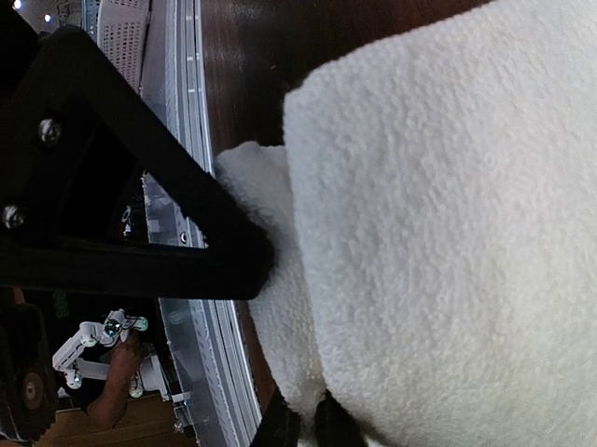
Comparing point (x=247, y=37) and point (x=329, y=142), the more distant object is point (x=247, y=37).
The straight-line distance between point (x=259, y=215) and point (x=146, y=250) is 1.2 inches.
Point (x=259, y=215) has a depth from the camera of 3.2 inches.
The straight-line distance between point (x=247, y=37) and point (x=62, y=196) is 4.0 inches.
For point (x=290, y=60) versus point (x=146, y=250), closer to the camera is point (x=146, y=250).
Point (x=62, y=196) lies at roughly 2.5 inches from the camera.
